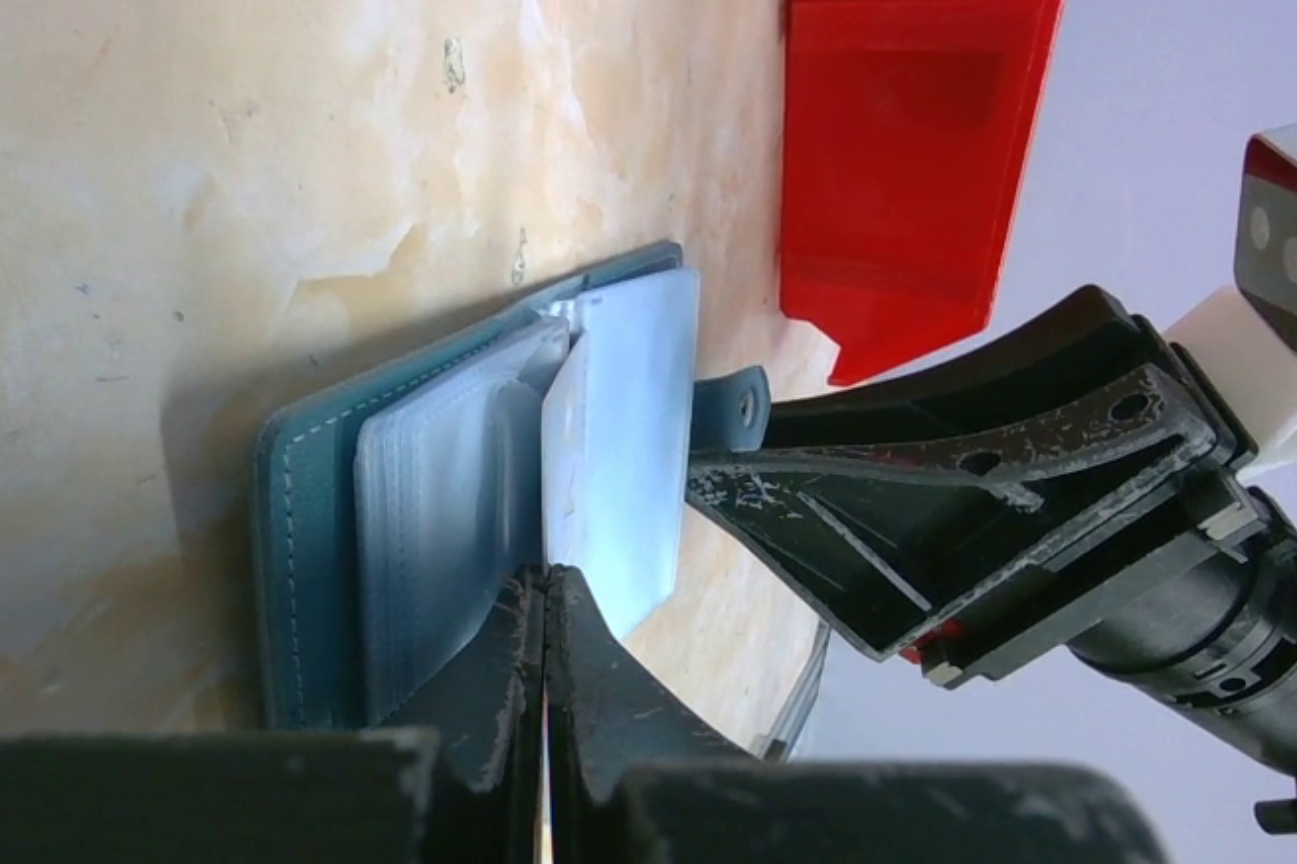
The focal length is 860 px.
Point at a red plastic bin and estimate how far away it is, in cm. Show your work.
Position in the image: (912, 70)
Endpoints: (783, 187), (1015, 194)
Size in the image = sqrt((1015 - 783)**2 + (194 - 187)**2) = 232 px
Physical size ~ 7.8 cm
Distance = focal length * physical size / size in the image = 860 * 7.8 / 232 = 28.9 cm
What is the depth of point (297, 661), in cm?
11.2
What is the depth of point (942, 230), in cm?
29.5
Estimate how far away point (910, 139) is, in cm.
28.3
